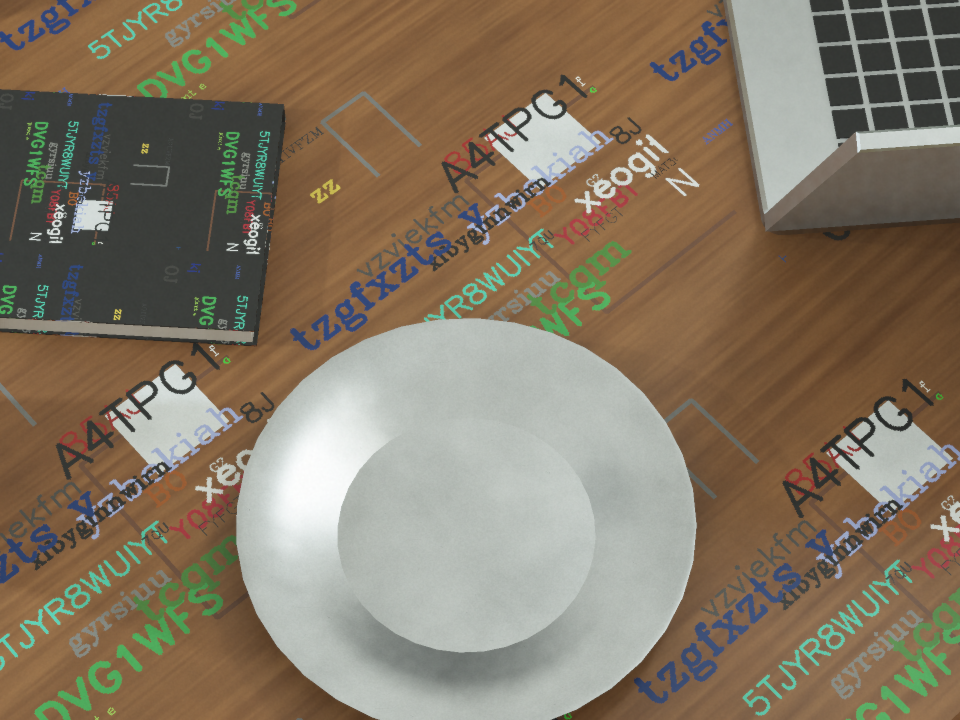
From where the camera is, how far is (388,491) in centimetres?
98.6

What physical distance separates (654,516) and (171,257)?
25.3 cm

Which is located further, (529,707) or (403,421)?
(403,421)

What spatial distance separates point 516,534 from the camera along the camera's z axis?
97.6cm

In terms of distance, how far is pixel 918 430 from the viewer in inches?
39.59

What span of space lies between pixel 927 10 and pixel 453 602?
1.274ft

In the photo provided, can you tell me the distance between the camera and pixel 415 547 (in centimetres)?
97.3

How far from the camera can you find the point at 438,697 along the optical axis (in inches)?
36.54

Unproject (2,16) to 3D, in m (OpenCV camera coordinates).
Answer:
(-0.237, -0.171, 1.120)

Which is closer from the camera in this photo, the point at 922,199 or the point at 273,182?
the point at 922,199

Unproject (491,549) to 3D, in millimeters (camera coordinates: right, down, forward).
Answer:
(5, 82, 972)

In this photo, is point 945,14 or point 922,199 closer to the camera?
point 922,199

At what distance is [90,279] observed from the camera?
1027 millimetres

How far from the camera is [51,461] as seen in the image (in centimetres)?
99.8

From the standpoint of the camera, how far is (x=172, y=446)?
1.001 meters

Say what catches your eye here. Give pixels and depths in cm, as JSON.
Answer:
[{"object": "plate", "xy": [466, 524], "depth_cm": 97.8}]

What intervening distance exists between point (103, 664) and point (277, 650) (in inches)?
2.89

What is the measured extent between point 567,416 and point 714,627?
11.5 centimetres
